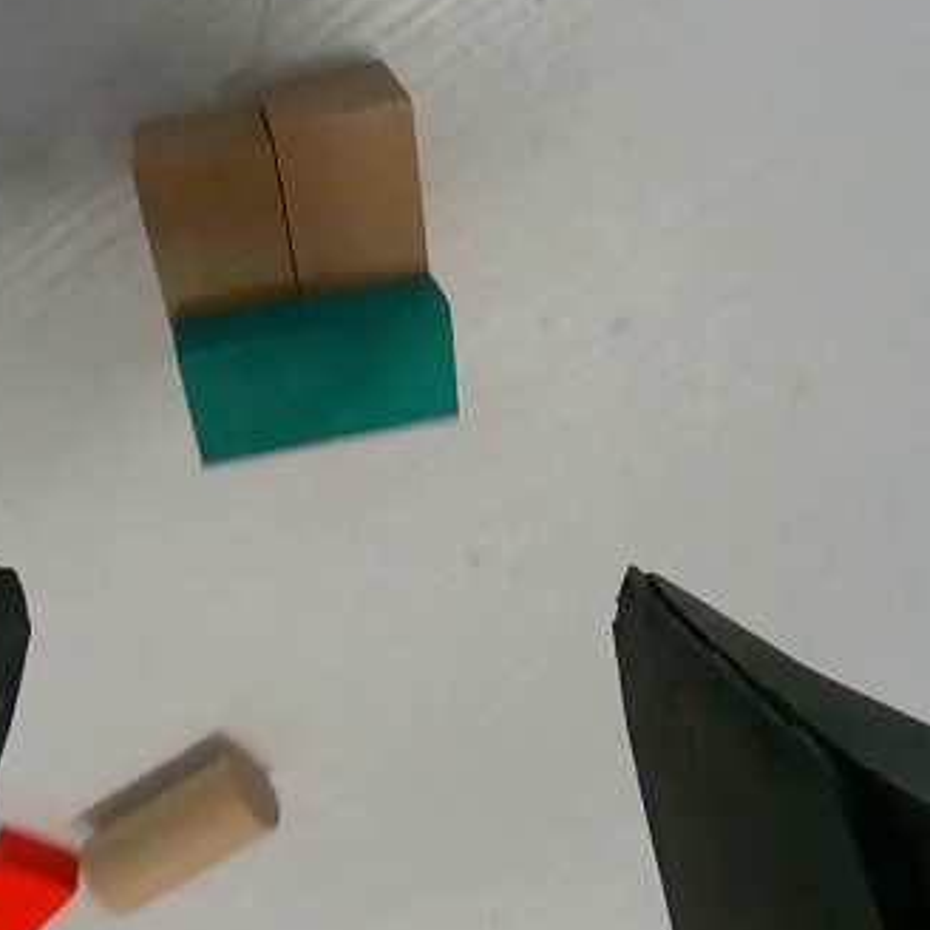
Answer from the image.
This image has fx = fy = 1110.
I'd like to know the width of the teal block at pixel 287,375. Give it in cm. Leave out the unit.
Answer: 2.7
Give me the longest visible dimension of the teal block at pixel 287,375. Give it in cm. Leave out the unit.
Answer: 4.9
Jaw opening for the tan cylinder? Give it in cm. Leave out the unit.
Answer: 2.3
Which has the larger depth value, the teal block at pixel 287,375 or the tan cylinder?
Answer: tan cylinder
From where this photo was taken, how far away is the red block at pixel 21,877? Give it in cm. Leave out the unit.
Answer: 30.3
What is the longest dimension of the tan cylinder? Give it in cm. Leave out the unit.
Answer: 5.6
